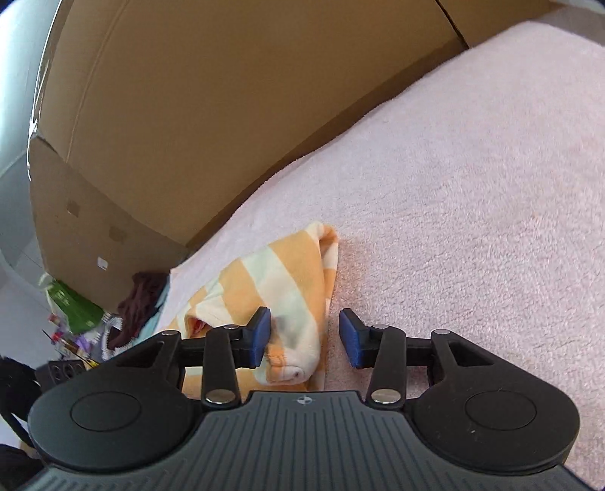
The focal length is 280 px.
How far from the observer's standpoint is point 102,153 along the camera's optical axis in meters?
0.422

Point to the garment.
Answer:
(280, 287)

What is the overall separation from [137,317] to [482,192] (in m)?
0.797

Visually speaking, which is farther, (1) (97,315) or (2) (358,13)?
(1) (97,315)

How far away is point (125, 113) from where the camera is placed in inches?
14.26

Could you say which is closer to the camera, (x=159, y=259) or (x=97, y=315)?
(x=159, y=259)

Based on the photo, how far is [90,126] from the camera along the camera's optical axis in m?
0.372

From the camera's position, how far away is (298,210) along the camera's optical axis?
341mm

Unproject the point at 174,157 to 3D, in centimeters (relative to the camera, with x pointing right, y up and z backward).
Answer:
(-22.8, 15.6, -43.6)

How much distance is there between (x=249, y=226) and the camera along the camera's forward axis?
17.08 inches

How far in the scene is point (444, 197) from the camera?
182mm

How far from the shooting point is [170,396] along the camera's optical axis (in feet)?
0.177

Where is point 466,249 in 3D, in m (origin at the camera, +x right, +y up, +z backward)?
(0.094, -0.001, -0.147)

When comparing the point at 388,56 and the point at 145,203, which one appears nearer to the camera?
the point at 388,56

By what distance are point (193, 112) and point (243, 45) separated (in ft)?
0.438

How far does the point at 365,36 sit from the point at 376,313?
0.321 metres

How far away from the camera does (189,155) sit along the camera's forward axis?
0.434 meters

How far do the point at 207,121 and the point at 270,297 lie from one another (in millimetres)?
344
